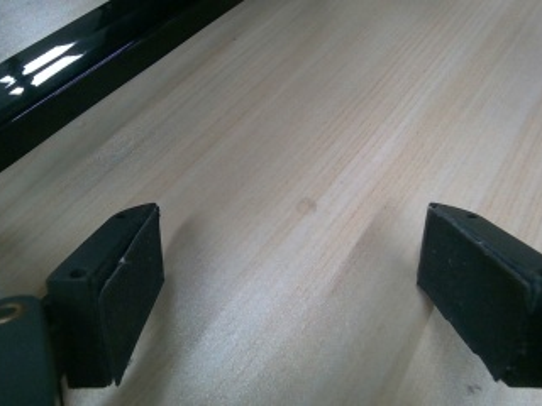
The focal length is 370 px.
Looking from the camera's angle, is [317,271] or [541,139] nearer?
[317,271]

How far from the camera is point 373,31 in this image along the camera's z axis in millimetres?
159

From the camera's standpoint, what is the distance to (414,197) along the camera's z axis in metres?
0.119

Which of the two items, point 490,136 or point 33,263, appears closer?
point 33,263

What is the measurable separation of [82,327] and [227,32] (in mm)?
133

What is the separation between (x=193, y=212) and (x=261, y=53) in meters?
0.076

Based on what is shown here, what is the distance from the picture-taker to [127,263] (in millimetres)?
72

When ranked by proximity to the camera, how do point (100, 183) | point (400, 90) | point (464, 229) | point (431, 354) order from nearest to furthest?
1. point (464, 229)
2. point (431, 354)
3. point (100, 183)
4. point (400, 90)

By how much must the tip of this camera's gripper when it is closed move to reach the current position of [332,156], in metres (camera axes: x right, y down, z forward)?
(0.016, -0.023, 0.012)

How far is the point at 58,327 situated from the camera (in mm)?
61

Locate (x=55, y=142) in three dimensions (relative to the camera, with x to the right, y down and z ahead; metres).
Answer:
(-0.075, -0.021, 0.124)

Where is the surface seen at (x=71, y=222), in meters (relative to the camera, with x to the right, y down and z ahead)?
(-0.061, 0.006, 0.110)

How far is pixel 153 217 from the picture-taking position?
0.087 metres

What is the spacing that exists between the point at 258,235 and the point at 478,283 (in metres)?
0.060

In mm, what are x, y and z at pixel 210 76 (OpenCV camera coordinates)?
(-24, -49, 142)

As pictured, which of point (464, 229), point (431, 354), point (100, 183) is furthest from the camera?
point (100, 183)

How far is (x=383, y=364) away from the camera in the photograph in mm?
95

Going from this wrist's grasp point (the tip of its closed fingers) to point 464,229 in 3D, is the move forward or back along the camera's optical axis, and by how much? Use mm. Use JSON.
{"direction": "back", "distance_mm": 40}

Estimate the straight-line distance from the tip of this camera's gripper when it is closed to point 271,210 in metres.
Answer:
0.007

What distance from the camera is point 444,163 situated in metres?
0.126

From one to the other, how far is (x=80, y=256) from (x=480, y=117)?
0.455 ft

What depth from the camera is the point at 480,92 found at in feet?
0.471

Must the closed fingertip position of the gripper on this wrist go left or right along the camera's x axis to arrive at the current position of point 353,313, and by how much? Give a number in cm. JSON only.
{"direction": "right", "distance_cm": 1.7}

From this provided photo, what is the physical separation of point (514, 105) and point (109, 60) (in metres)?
0.150

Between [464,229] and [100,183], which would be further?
[100,183]

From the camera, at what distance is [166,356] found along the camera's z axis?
0.093 metres
